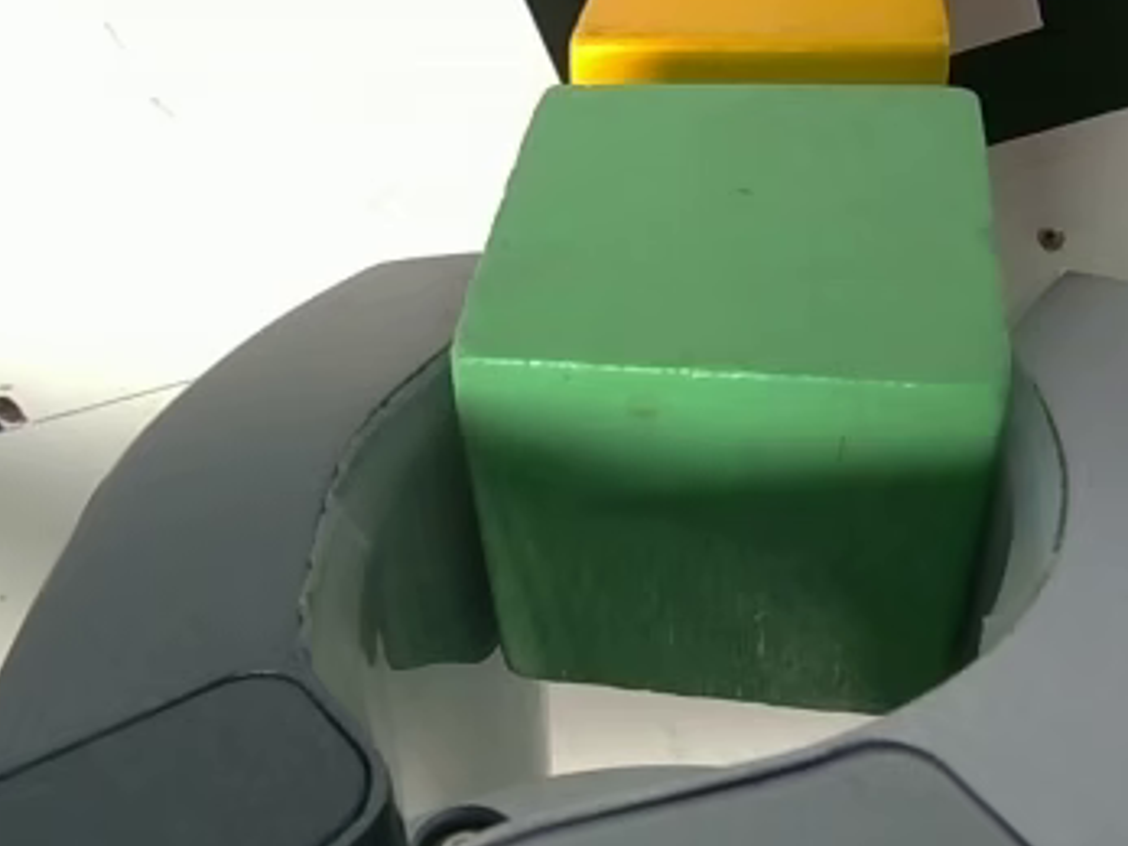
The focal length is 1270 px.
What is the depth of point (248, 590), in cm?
8.1
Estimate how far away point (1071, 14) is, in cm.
20.3
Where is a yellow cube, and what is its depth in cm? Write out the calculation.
Location: (814, 8)
Edges: (586, 6), (944, 6)
Span in the image = 944 - 586 = 358 px
Real span ~ 4.0 cm
Depth = focal length * real span / span in the image = 1270 * 4.0 / 358 = 14.2 cm
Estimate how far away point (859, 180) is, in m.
0.104
